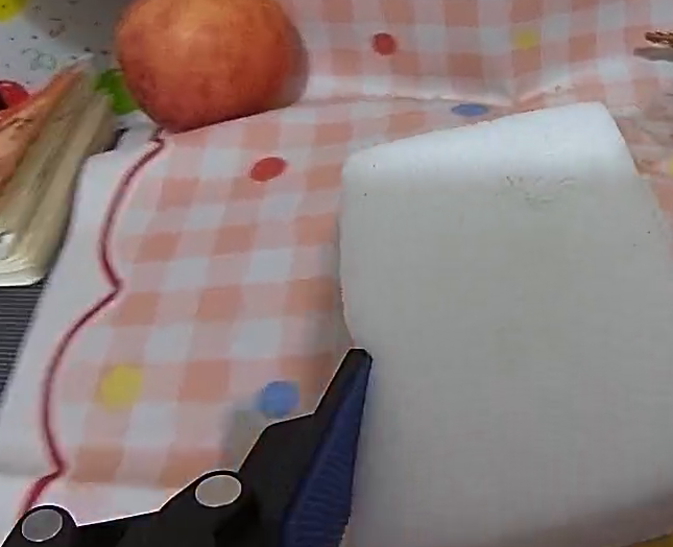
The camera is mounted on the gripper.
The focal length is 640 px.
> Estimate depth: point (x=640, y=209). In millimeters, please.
119 millimeters
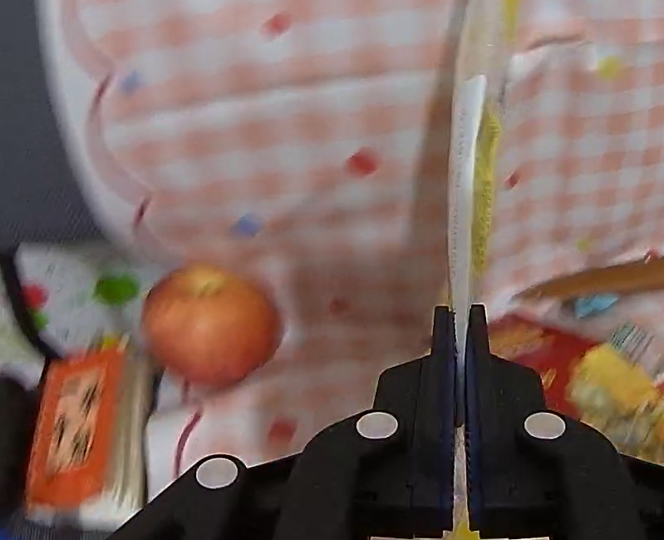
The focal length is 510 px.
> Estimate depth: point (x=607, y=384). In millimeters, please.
233 millimeters
